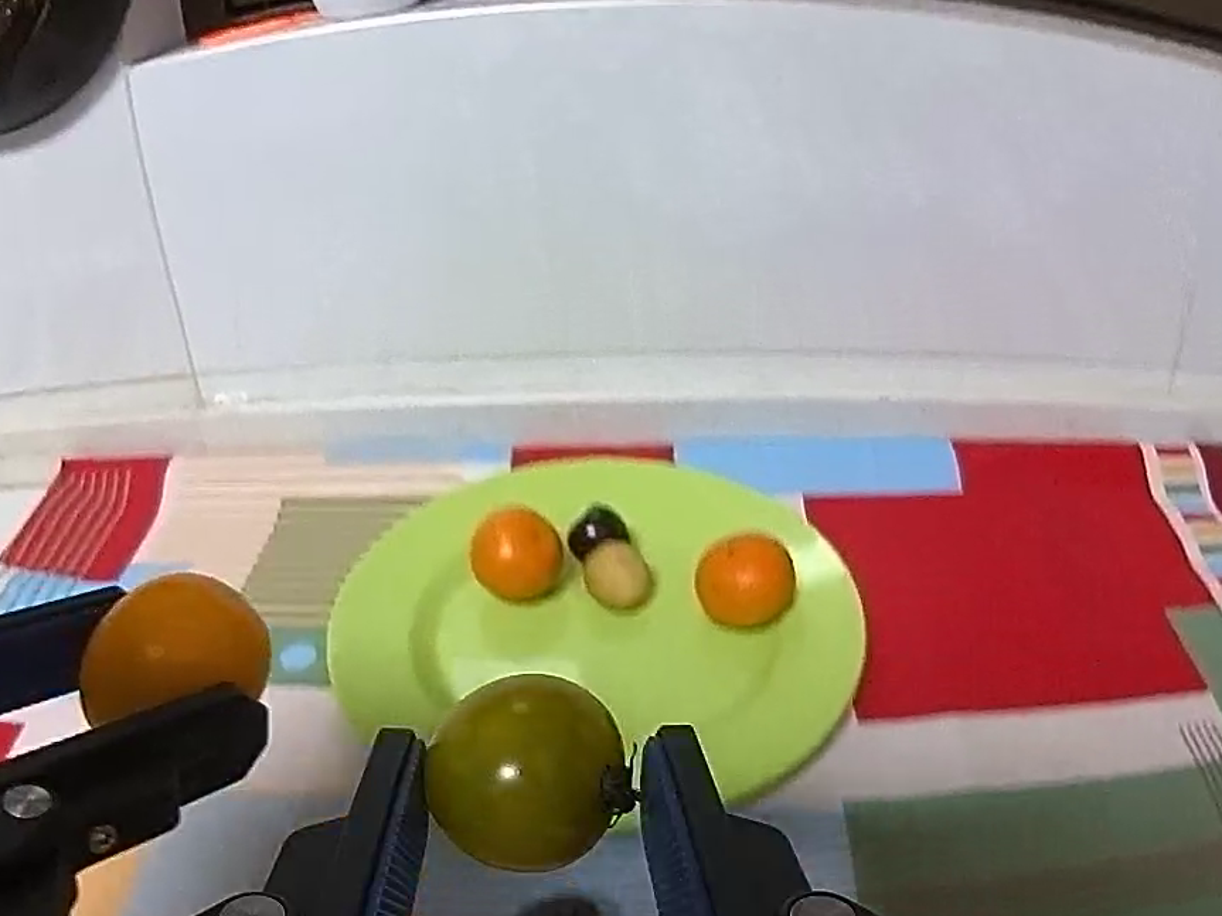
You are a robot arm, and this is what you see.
Prompt: Estimate the camera's range to the green fruit @ <524, 768>.
A. 5.9 centimetres
B. 18.8 centimetres
C. 3.3 centimetres
D. 10.6 centimetres
Response: D

Prompt: Estimate the camera's range to the orange @ <179, 633>.
A. 6.2 centimetres
B. 9.4 centimetres
C. 14.2 centimetres
D. 21.5 centimetres
Response: C

Prompt: Quick check: width of the green fruit @ <524, 768>?
A. 4.6 centimetres
B. 1.6 centimetres
C. 0.9 centimetres
D. 2.7 centimetres
Response: D

